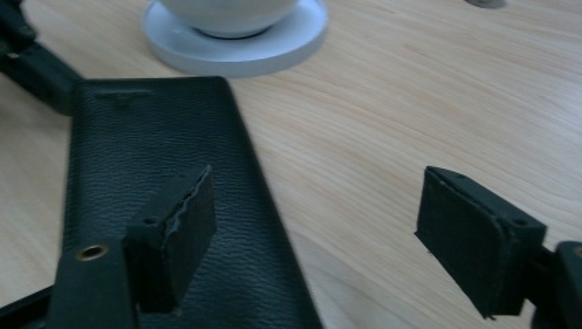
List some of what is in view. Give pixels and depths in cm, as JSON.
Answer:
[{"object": "wallet", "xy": [137, 165], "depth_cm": 15.6}]

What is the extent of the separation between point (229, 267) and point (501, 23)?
35.8 centimetres

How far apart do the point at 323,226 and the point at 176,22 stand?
8.82 inches

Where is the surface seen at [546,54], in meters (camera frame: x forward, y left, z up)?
(0.274, -0.237, 0.102)

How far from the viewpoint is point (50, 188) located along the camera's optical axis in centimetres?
16.8

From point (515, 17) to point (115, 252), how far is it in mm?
417

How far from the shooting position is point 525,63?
0.862 ft

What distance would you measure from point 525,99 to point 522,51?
0.077 meters

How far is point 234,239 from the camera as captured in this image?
0.441ft

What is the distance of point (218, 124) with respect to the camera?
0.179m

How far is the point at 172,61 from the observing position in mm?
237

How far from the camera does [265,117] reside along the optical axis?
8.28 inches

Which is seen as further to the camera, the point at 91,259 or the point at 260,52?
the point at 260,52

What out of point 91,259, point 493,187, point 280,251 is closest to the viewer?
point 91,259

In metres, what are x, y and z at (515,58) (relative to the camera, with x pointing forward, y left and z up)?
(0.268, -0.203, 0.096)

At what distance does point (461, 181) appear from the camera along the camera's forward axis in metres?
0.080

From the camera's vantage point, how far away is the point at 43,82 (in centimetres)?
17.4

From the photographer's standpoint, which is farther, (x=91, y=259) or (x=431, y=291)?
(x=431, y=291)
